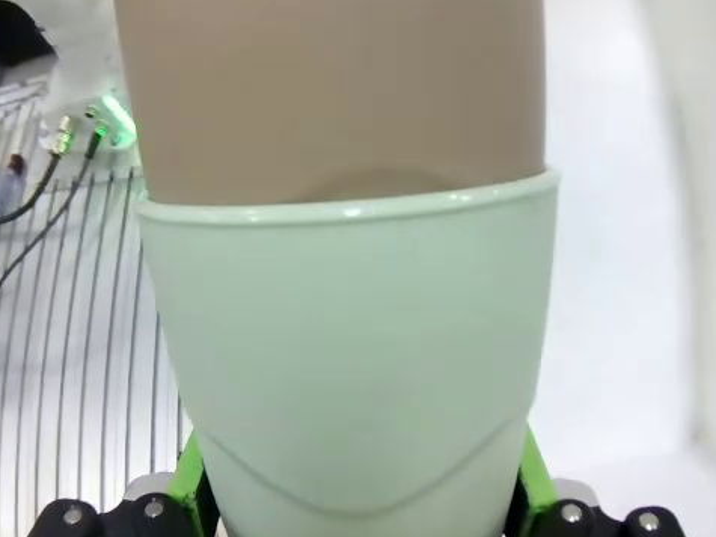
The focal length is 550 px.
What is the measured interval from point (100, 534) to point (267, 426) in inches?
1.70

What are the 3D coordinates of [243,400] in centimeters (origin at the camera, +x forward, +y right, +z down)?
(7.3, -1.6, 1.9)

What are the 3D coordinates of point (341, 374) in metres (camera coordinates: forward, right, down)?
(0.068, -0.002, 0.014)

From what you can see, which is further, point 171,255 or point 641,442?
point 641,442

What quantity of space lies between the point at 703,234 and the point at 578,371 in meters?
0.18

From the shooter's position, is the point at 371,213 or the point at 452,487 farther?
the point at 452,487

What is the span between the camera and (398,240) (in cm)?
6.2

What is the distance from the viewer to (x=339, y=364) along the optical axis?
6.8 cm

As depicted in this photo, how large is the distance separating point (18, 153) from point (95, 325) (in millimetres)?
334

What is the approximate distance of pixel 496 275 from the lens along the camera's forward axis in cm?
6.9

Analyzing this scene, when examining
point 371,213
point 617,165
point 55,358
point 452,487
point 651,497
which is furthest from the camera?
point 55,358

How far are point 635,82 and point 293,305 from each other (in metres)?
0.56

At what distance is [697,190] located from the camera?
43.7cm

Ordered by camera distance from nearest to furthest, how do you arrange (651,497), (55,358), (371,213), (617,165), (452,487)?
(371,213)
(452,487)
(651,497)
(617,165)
(55,358)

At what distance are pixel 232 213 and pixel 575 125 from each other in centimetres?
48.5

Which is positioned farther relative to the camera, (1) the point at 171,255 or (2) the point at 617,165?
(2) the point at 617,165

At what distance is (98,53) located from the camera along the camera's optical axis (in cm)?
55.3

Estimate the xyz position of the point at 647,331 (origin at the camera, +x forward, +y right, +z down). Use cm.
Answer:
(39.2, 23.5, 5.1)

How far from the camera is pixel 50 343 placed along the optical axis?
568mm

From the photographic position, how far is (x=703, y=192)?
1.433ft

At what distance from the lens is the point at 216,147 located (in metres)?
0.06

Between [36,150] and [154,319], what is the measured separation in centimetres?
35.1

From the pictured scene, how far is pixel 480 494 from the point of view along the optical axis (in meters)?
0.09
